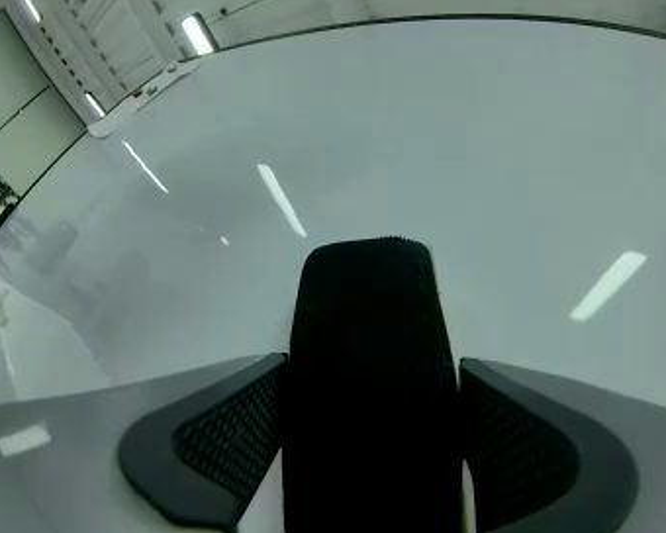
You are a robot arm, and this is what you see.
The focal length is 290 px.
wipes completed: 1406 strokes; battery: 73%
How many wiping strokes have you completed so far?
1406 strokes
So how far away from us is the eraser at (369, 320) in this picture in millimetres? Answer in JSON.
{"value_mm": 110}
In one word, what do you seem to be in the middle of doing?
Wiping
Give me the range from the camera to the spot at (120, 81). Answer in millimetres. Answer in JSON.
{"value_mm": 3204}
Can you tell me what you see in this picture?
A black block sits between two dark gripper fingers in front of a large, glossy whitish board that reflects the lights, with a white ceiling beyond it.
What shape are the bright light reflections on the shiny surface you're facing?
Long, thin strips
